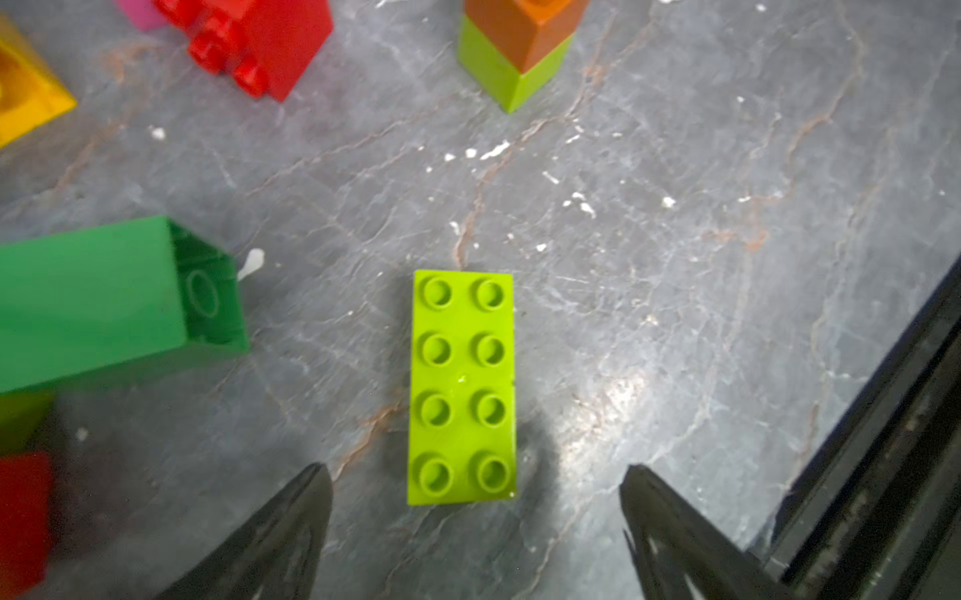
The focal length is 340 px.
### How broad is the long lime brick at 462,387?
Approximately 3.1 cm

### Say which is more distant from the camera: the orange cube or the dark green brick at 104,301.
The orange cube

### The long lime brick at 462,387 — depth?
Approximately 10.1 cm

